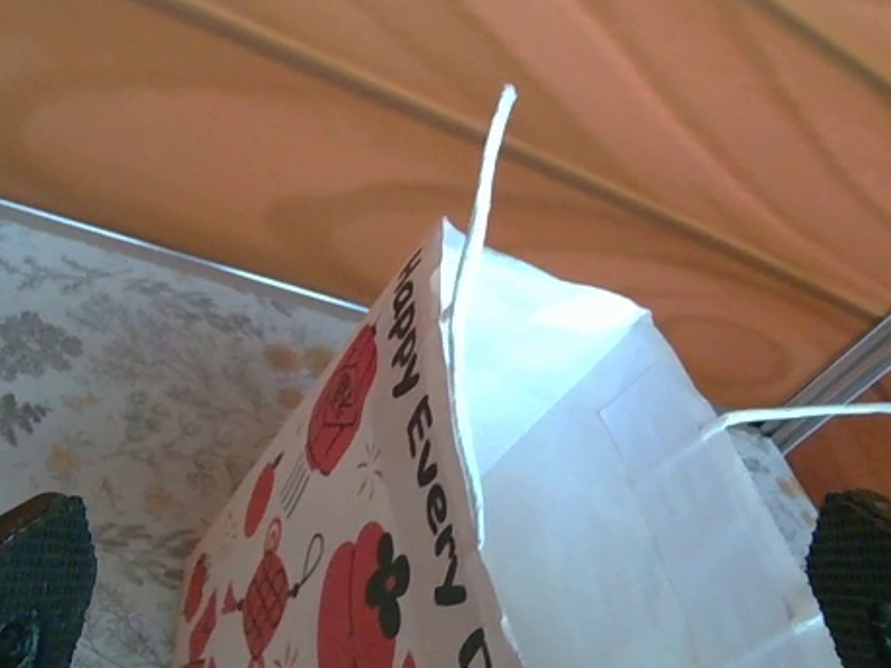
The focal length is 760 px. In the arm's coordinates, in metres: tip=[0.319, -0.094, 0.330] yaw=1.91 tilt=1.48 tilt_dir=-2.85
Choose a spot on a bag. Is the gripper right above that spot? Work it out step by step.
Bag: pixel (593, 542)
Going straight down, the gripper lands: below the picture
Offset right in the picture ~ 0.153 m
Offset up in the picture ~ 0.148 m
Picture right, in the arm's axes = (cos(yaw), sin(yaw)) = (cos(1.91), sin(1.91)) = (-0.333, 0.943)
Picture up, in the arm's axes = (-sin(yaw), cos(yaw)) = (-0.943, -0.333)
Move = offset right * picture right + offset up * picture up = 0.153 * (-0.333, 0.943) + 0.148 * (-0.943, -0.333) = (-0.191, 0.095) m
Goal = tip + move = (0.319, -0.094) + (-0.191, 0.095) = (0.128, 0.001) m
Distance to move = sqrt((-0.191)**2 + 0.095**2) = 0.213 m
Lined up (within 0.02 m)? 0.213 >= 0.02, so no
